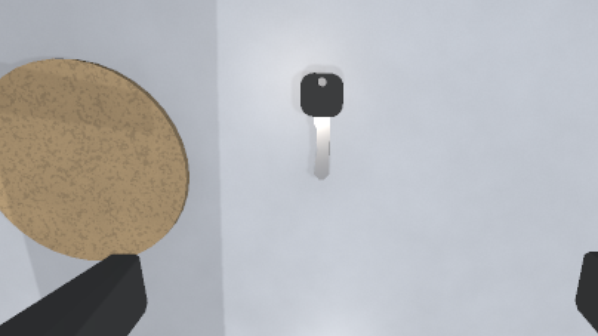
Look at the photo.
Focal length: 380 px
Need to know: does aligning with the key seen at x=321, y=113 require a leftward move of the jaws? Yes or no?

yes

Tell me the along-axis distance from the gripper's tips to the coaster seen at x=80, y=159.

about 9.9 cm

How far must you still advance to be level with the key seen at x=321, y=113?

about 9.8 cm

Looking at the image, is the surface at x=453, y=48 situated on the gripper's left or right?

right

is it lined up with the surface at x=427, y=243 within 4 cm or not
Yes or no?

no

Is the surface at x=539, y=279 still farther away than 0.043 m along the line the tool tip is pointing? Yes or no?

yes

